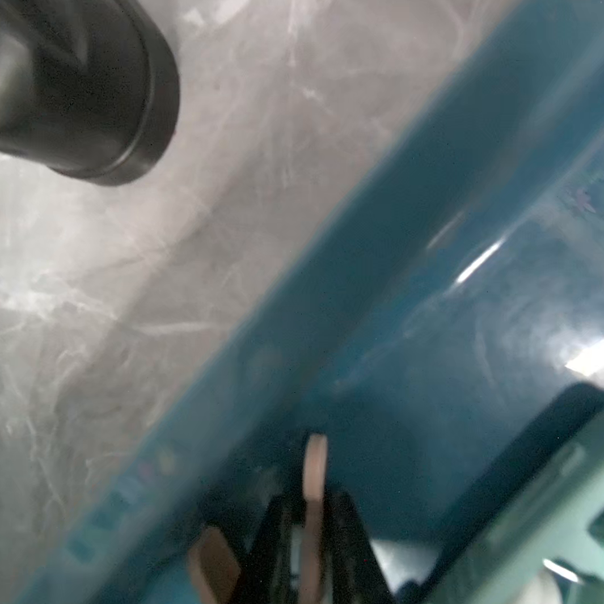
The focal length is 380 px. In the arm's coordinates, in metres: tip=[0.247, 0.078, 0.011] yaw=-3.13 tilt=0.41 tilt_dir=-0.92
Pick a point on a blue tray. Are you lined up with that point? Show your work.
Blue tray: pixel (476, 232)
Spot straight below the gripper: (304, 512)
Gap right in the image ≈ 0.036 m
Gap up in the image ≈ 0.066 m
Image right, in the arm's axes = (cos(yaw), sin(yaw)) = (cos(-3.13), sin(-3.13)) = (-1.000, -0.012)
Image up, in the arm's axes = (-sin(yaw), cos(yaw)) = (0.012, -1.000)
Move = gap right × image right + gap up × image up = 0.036 × (-1.000, -0.012) + 0.066 × (0.012, -1.000) = (-0.035, -0.066) m
Target = tip + move = (0.247, 0.078) + (-0.035, -0.066) = (0.212, 0.012) m
Length of the move = √((-0.035)² + (-0.066)²) = 0.075 m
Lined up (within 0.02 m)? 0.075 ≥ 0.02, so no
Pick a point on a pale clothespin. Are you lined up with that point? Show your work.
Pale clothespin: pixel (315, 456)
Spot straight below the gripper: (304, 512)
Gap right in the image ≈ 0.004 m
Gap up in the image ≈ 0.018 m
Image right, in the arm's axes = (cos(yaw), sin(yaw)) = (cos(-3.13), sin(-3.13)) = (-1.000, -0.012)
Image up, in the arm's axes = (-sin(yaw), cos(yaw)) = (0.012, -1.000)
Move = gap right × image right + gap up × image up = 0.004 × (-1.000, -0.012) + 0.018 × (0.012, -1.000) = (-0.004, -0.018) m
Target = tip + move = (0.247, 0.078) + (-0.004, -0.018) = (0.243, 0.060) m
Length of the move = √((-0.004)² + (-0.018)²) = 0.018 m
Lined up (within 0.02 m)? 0.018 < 0.02, so yes
